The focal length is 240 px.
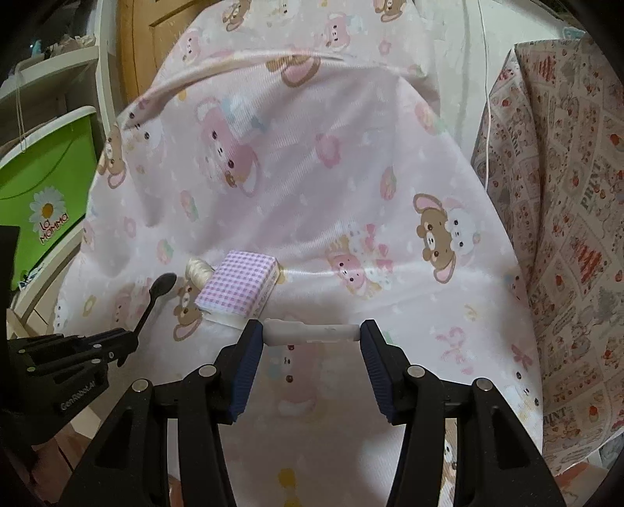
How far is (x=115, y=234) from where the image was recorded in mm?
231

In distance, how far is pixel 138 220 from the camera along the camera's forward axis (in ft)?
0.794

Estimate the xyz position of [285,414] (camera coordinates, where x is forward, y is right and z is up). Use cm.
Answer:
(14.0, -1.8, -10.4)

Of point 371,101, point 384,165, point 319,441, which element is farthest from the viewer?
point 384,165

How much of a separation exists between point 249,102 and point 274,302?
171 mm

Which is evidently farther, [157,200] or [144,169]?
[157,200]

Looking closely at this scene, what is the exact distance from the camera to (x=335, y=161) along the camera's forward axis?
0.173 meters

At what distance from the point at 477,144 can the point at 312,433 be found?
431mm

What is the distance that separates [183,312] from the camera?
211 mm

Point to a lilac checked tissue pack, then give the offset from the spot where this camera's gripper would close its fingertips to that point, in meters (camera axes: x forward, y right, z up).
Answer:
(238,287), offset (0.068, -0.064, 0.016)

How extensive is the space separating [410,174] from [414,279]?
0.340 ft

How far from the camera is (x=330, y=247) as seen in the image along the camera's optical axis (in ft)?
0.722

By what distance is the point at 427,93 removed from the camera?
0.222 metres

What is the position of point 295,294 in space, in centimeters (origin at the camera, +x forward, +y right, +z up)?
(22.4, -1.6, -2.9)

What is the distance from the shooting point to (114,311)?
0.688 ft

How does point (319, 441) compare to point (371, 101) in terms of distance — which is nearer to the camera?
point (319, 441)

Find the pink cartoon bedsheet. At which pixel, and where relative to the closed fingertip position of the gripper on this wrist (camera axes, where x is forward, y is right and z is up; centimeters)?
(312, 176), offset (5.2, -0.1, 10.5)

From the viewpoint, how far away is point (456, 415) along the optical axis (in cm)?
6.2

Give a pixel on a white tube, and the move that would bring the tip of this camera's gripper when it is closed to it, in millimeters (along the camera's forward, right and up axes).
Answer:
(310, 332), offset (0, -2, -2)

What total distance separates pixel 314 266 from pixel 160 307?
171mm
